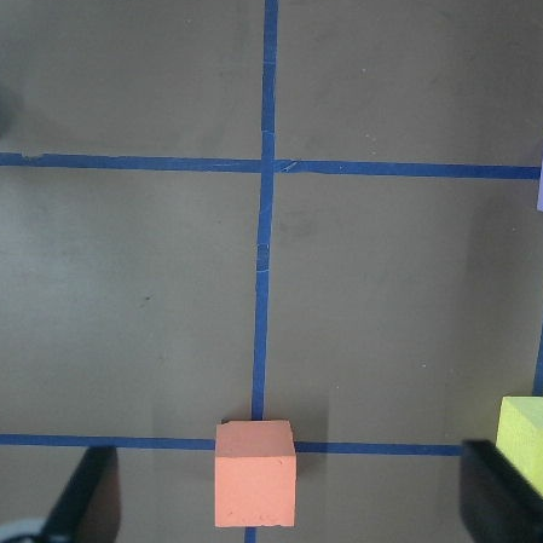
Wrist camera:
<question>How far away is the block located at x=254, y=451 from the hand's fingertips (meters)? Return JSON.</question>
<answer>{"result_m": 0.27}</answer>
